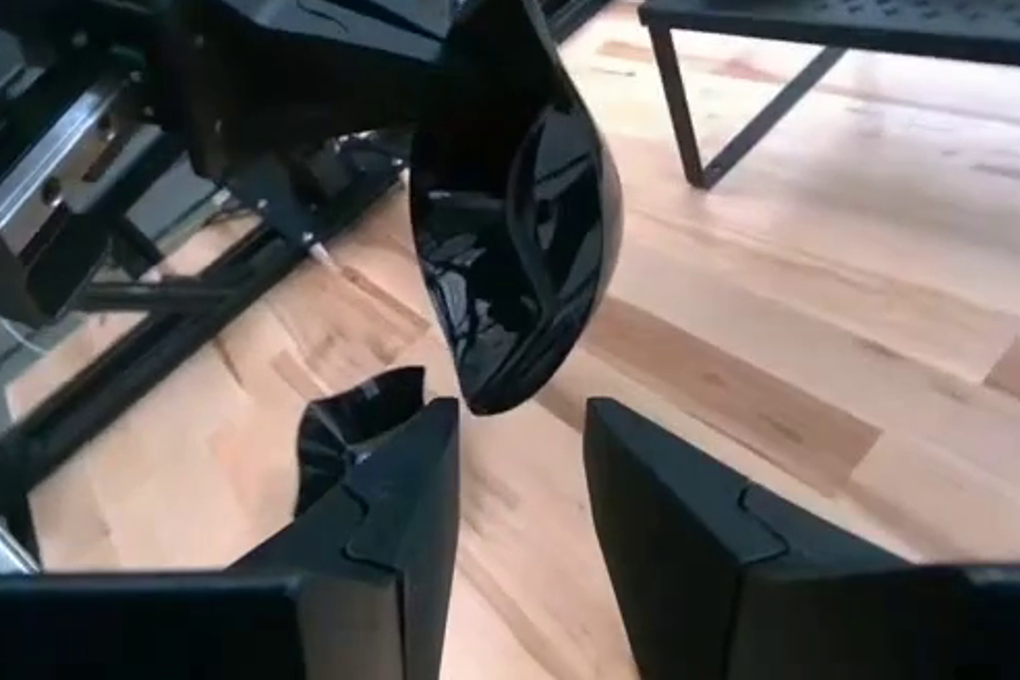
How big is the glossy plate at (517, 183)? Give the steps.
True size ≈ 8.5 cm
Edge pixels: (452, 27), (564, 357)
Apparent size = sqrt((564 - 452)^2 + (357 - 27)^2) = 348 px
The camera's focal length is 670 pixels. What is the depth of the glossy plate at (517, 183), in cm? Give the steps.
Distance from the camera = focal length * true size / apparent size = 670 * 8.5 / 348 = 16.4 cm
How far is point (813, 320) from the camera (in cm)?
36.5
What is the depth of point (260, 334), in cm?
56.3
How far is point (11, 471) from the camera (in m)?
0.532
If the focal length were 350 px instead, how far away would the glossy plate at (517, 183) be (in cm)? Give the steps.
Distance from the camera = focal length * true size / apparent size = 350 * 8.5 / 348 = 8.5 cm
